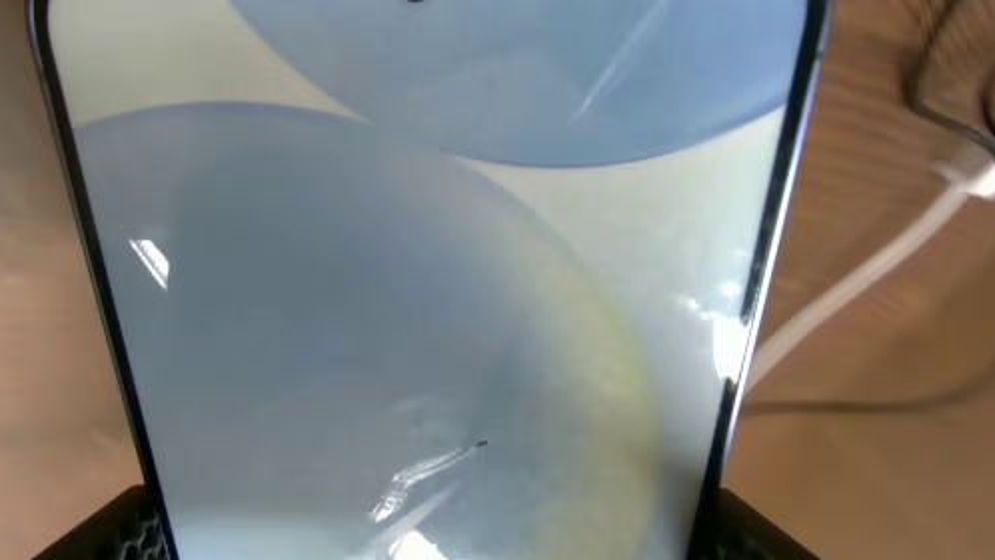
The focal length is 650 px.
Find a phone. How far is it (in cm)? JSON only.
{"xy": [428, 297], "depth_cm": 7.4}
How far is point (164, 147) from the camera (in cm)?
6.8
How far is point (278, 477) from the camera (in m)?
0.09
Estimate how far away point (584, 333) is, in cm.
7.4
